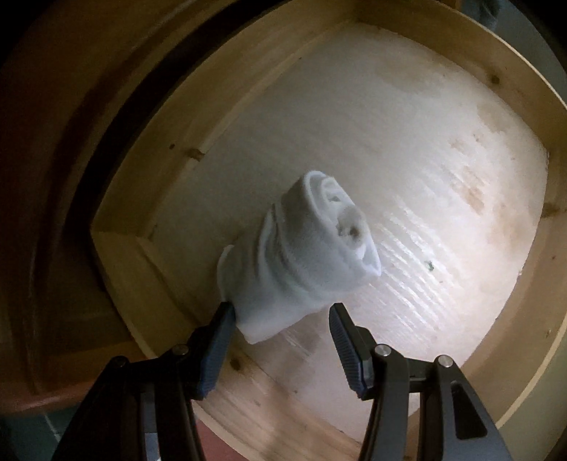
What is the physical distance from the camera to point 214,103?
14.8 centimetres

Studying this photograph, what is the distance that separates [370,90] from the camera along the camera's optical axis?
0.143 m

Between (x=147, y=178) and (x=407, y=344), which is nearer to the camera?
(x=407, y=344)

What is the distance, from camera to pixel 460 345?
9.8 centimetres

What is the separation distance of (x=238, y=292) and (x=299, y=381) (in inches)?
3.09

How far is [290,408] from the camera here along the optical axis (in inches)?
4.44

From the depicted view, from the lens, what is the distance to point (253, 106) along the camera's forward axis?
167 mm

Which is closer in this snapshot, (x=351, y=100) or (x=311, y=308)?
(x=311, y=308)

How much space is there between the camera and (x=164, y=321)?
0.377ft

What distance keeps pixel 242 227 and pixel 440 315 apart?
5.71 inches

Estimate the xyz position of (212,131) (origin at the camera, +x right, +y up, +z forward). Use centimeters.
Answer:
(-5.8, 8.3, 16.6)

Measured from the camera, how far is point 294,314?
9.7 cm

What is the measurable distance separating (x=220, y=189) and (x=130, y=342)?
0.402 feet

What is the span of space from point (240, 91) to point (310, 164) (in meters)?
0.091

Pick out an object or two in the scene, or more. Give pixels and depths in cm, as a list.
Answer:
- open wooden drawer (148, 258): 15.3 cm
- white rolled underwear (303, 258): 8.6 cm

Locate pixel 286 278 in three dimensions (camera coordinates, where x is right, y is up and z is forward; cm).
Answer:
(0.1, -2.0, 9.0)

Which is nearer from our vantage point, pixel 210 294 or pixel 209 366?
pixel 209 366

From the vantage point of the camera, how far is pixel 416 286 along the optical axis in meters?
0.115
